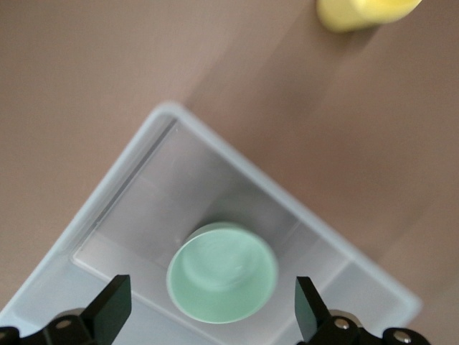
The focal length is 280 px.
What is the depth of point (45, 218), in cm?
30.6
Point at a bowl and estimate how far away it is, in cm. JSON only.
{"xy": [221, 270], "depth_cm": 32.9}
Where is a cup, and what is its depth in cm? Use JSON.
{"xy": [362, 11], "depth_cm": 23.3}
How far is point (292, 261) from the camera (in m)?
0.352
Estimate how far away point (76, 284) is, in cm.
33.1
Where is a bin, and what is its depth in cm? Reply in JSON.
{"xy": [129, 173], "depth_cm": 30.3}
